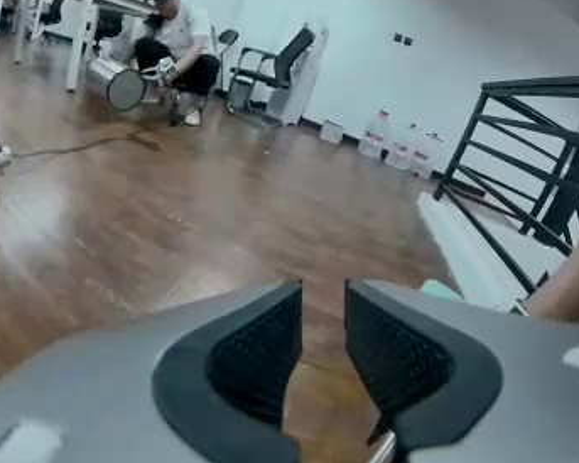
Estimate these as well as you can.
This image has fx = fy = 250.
Any idea how far the surface at <373, 159> is from the surface at <387, 266> (centimeters)?
Answer:
185 cm
Order the surface at <313, 379> and the surface at <373, 159> by distance to the camera: which is closest?
Answer:
the surface at <313, 379>
depth from camera for the surface at <438, 120>
(in centimeters)
Answer:
242 cm
Which one is deeper in the image, the surface at <387, 266> or the surface at <414, 245>?
Answer:
the surface at <414, 245>
How far does the camera sit from the surface at <417, 190> (centimeters)?
Answer:
208 cm
Measure the straight-line distance from the surface at <439, 76> to the surface at <313, 379>. (in centimeters)
Answer:
303 cm
In this picture, how far from the camera is the surface at <439, 76> (centimeters)?
Answer:
217 cm
